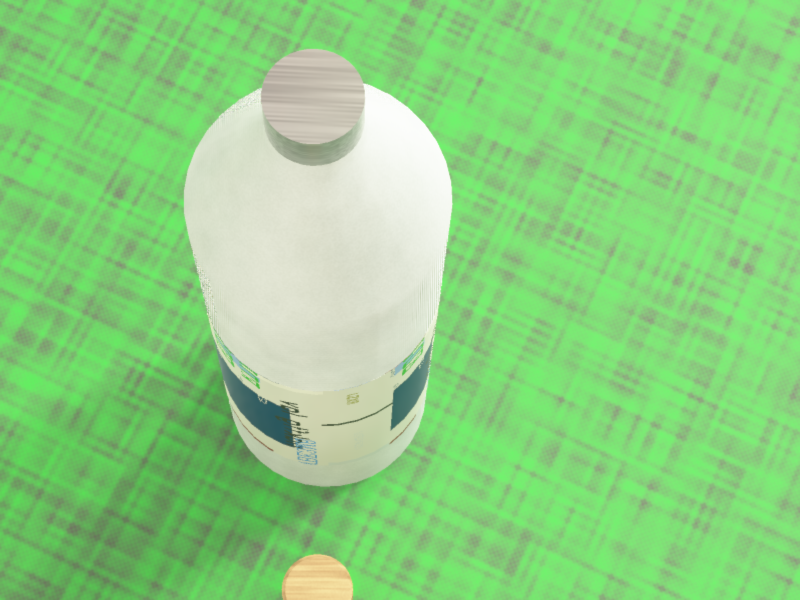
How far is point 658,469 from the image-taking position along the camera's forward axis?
2.654 ft

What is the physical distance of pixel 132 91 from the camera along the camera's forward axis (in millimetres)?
861

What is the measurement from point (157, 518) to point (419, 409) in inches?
4.96

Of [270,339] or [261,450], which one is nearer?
[270,339]

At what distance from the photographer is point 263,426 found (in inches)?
28.83

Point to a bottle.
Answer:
(321,266)

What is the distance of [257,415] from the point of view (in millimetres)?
722

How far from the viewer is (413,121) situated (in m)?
0.595

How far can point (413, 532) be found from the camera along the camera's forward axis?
79.7 cm

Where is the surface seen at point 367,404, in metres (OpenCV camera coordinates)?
(-0.012, 0.039, 0.686)

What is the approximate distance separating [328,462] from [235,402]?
48mm

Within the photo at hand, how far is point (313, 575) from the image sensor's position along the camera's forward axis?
707 millimetres

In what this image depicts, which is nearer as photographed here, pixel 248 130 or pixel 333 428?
pixel 248 130

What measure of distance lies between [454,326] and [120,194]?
167mm

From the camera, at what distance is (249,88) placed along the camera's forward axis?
0.863 m

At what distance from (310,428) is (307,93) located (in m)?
0.215

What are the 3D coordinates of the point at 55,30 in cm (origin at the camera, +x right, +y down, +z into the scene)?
(-16.5, -12.9, 87.0)

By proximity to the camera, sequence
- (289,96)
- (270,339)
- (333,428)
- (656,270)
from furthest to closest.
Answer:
(656,270) → (333,428) → (270,339) → (289,96)
